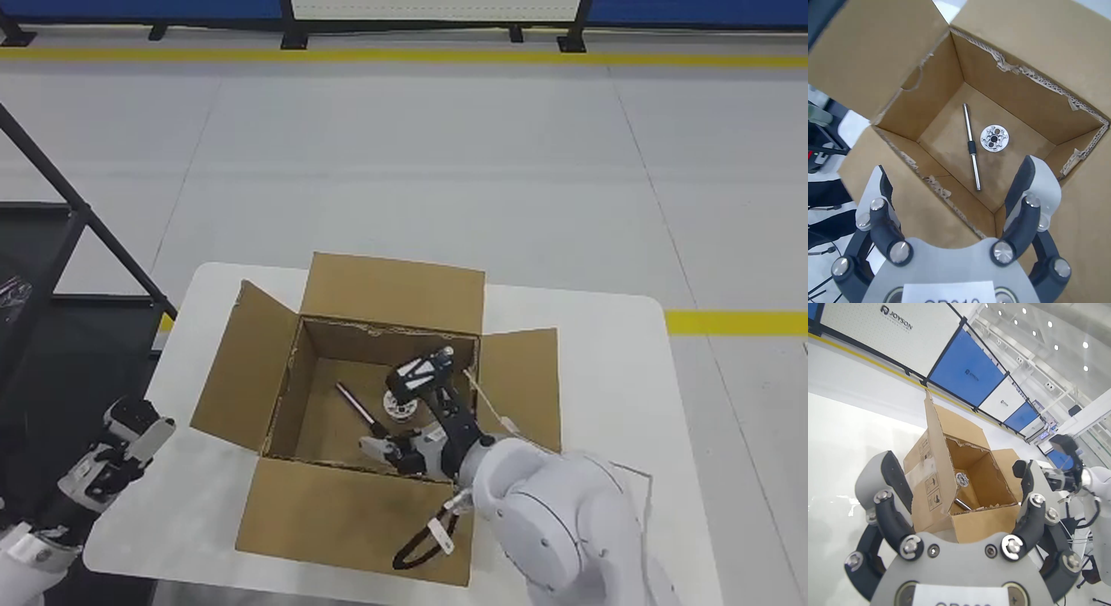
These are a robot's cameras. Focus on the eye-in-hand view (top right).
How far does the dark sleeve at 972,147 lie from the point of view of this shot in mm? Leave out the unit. 346
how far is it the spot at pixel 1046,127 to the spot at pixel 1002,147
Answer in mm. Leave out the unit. 103
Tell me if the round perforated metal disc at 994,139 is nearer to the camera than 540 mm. Yes
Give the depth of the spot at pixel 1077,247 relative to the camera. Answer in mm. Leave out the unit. 149
